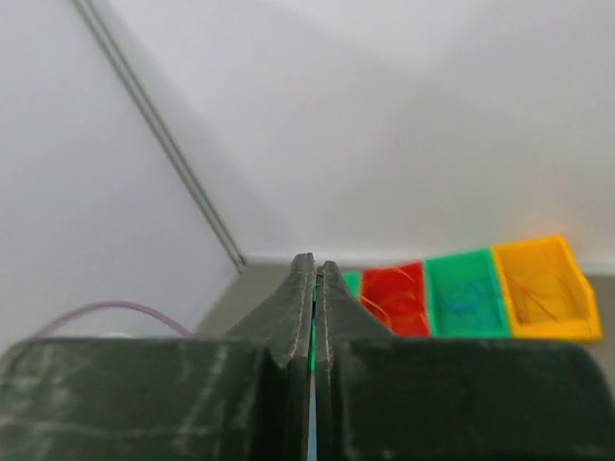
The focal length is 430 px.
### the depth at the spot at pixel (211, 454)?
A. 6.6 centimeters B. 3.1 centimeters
B

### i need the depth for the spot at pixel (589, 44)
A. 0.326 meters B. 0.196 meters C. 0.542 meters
C

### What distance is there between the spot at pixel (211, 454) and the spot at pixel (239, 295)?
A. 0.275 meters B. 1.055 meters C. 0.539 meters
B

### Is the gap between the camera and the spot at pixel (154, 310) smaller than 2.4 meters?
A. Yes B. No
A

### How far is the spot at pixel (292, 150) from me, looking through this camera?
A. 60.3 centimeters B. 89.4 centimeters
B

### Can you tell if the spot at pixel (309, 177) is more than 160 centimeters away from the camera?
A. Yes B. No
B

